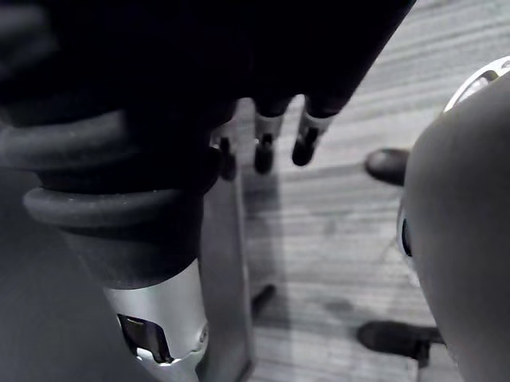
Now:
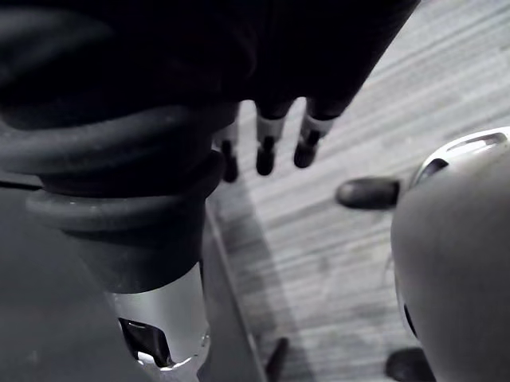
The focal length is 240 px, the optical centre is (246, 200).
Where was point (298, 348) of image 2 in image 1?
[282, 296]
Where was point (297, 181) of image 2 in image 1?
[329, 138]
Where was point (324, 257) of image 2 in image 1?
[333, 221]
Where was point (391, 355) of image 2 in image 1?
[367, 323]
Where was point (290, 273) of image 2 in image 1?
[295, 228]
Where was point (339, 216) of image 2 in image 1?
[361, 184]
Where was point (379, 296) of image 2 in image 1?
[374, 269]
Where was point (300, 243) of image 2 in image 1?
[313, 202]
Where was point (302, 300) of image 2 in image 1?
[298, 255]
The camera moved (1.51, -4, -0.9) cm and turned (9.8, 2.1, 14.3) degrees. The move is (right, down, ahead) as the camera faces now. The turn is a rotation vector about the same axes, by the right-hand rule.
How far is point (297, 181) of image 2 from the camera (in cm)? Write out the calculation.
In image 1: (329, 138)
Lens distortion: small
With the camera's turn undone = (329, 138) rotated by (-9.8, -2.1, -14.3) degrees = (305, 164)
Shift in y = 164 - 181 = -17 px
Pixels from centre = 164 - 200 = -36 px
Depth = (focal length * move down - pixels from centre * move ahead) / shift = (240 * (-4) - (-36) * (-0.9)) / (-17) = (-960 - 32.4) / (-17) = -992.4 / (-17) = 58.4 cm
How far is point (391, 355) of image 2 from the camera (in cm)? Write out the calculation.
In image 1: (367, 323)
Lens distortion: small
With the camera's turn undone = (367, 323) rotated by (-9.8, -2.1, -14.3) degrees = (401, 339)
Shift in y = 339 - 355 = -16 px
Pixels from centre = 339 - 200 = 139 px
Depth = (focal length * move down - pixels from centre * move ahead) / shift = (240 * (-4) - 139 * (-0.9)) / (-16) = (-960 - (-125.1)) / (-16) = -834.9 / (-16) = 52.2 cm
